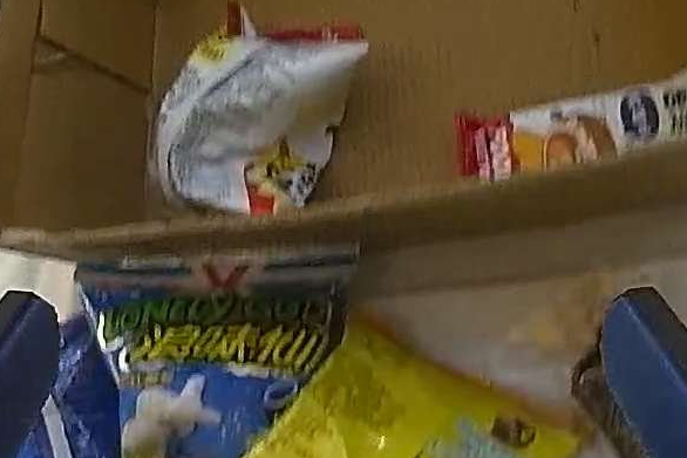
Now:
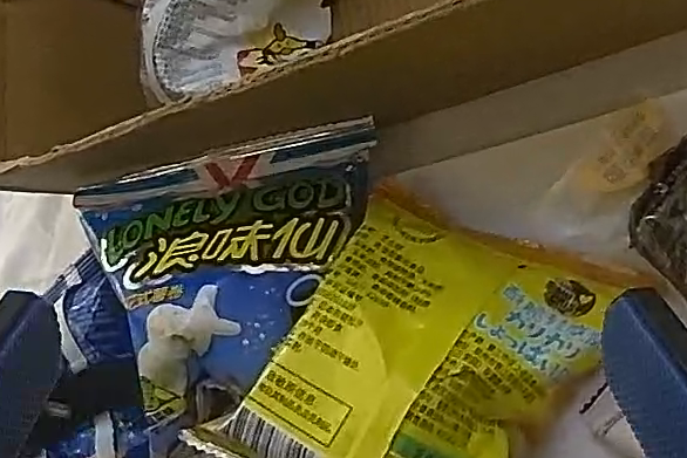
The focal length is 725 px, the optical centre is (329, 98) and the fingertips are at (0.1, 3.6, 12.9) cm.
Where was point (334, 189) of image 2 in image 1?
[317, 307]
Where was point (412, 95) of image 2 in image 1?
[394, 230]
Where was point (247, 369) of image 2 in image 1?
[222, 456]
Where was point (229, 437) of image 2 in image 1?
out of view
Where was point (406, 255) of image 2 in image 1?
[376, 378]
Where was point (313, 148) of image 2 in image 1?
[302, 264]
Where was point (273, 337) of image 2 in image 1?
[249, 431]
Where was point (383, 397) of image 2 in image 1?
out of view
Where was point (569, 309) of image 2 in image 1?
[510, 443]
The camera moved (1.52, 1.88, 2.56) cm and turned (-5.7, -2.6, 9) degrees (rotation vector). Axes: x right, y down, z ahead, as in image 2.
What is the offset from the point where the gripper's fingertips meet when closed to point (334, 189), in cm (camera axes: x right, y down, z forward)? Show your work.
Same point in image 1: (317, 307)
Lens distortion: small
Without the rotation = (317, 307) rotated by (5.7, 2.6, -9) degrees = (376, 228)
Shift in x = 376 − 334 = 42 px
Pixels from centre = 376 − 329 = 47 px
Depth = (focal length × move right − pixels from centre × move ahead) / shift = (725 × 1.52 − 47 × 2.56) / 42 = (1102 − 120.32) / 42 = 981.68 / 42 = 23.4 cm
Right of the camera = (x − centre x) × depth / focal length = (334 − 329) × 23.4 / 725 = 0.2 cm
Down from the camera = (y − centre y) × depth / focal length = (189 − 98) × 23.4 / 725 = 2.9 cm
Offset = (right, down, depth) − fingertips = (0.2, 2.9, 23.4) − (0.1, 3.6, 12.9) = (0.1, -0.7, 10.5) cm
If I closed now, would that point be between the fingertips? no
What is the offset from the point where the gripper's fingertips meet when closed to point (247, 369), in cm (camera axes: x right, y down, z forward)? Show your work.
Same point in image 1: (222, 456)
Lens distortion: large, but it has little effect on this depth
Without the rotation = (222, 456) rotated by (5.7, 2.6, -9) degrees = (308, 378)
Shift in x = 308 − 247 = 61 px
Pixels from centre = 308 − 329 = -21 px
Depth = (focal length × move right − pixels from centre × move ahead) / shift = (725 × 1.52 − (-21) × 2.56) / 61 = (1102 − (-53.76)) / 61 = 1155.76 / 61 = 18.9 cm
Right of the camera ≈ -2.2 cm
Down from the camera ≈ 7.5 cm
Offset = (right, down, depth) − fingertips = (-2.2, 7.5, 18.9) − (0.1, 3.6, 12.9) = (-2.3, 3.9, 6.0) cm
If I closed now, would that point be between the fingertips? no
